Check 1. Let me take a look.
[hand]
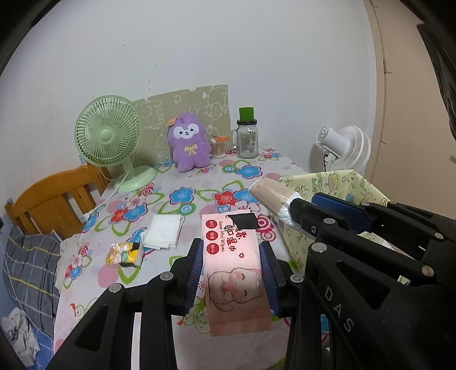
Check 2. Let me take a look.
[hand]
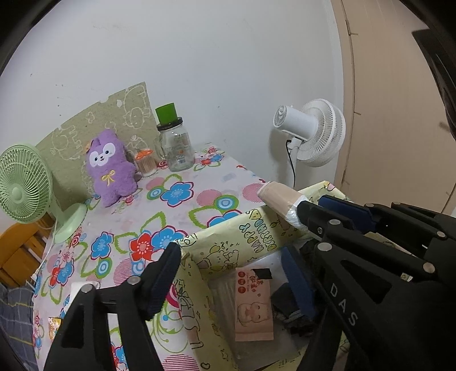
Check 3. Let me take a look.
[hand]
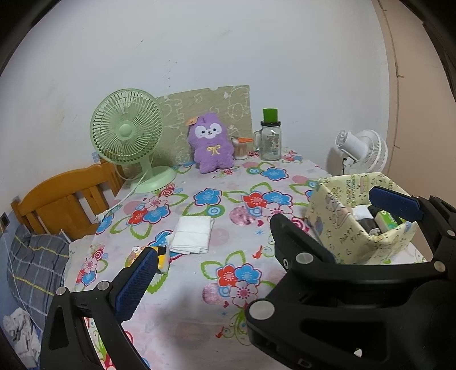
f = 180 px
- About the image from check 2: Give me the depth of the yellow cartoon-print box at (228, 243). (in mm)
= 179
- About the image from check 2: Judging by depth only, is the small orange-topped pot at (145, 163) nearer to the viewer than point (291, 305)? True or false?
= false
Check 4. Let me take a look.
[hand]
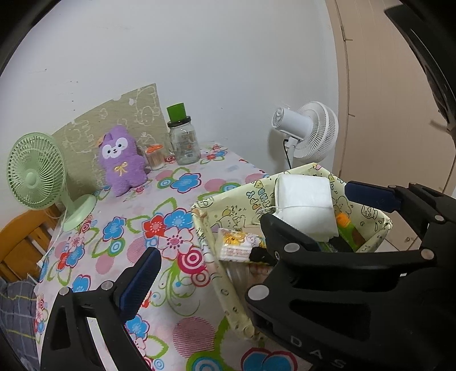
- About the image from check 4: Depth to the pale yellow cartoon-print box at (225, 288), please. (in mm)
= 125
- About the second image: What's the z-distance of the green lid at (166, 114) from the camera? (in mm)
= 390
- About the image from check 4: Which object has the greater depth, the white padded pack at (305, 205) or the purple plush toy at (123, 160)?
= purple plush toy
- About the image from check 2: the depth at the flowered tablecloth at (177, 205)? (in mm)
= 366
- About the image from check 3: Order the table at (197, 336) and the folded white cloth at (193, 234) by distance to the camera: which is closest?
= table
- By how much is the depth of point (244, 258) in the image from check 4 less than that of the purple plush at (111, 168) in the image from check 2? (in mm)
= 224
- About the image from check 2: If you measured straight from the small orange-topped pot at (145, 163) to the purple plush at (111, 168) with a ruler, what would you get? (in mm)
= 110
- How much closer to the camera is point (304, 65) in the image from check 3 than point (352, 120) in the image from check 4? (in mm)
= 266
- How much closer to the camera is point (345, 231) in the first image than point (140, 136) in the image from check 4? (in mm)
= 465
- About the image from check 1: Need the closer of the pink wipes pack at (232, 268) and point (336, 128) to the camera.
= pink wipes pack at (232, 268)
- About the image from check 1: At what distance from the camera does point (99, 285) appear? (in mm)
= 242
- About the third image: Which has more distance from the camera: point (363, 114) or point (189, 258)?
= point (363, 114)
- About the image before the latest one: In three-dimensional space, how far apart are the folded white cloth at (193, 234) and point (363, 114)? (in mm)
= 1140
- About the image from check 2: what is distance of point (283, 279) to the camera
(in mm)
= 188
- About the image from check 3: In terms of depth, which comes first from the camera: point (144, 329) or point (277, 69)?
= point (144, 329)
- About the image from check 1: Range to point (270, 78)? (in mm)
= 617
